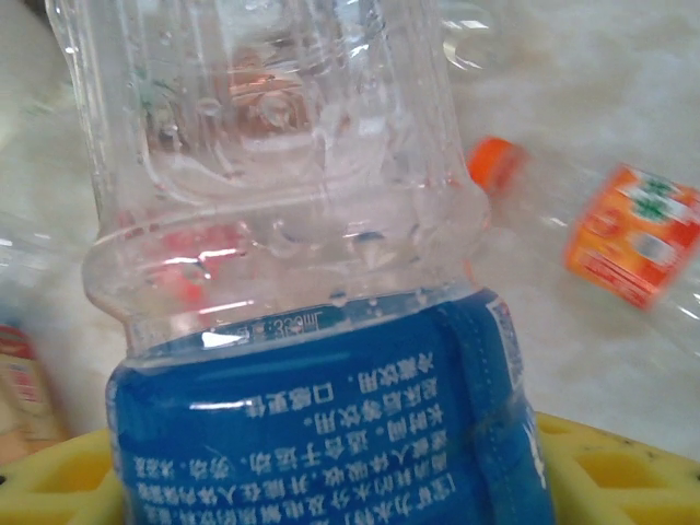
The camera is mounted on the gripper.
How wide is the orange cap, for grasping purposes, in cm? Around 2.6 centimeters
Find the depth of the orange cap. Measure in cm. Around 23.1 centimeters
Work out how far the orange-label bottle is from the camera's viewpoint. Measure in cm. Around 17.2 centimeters
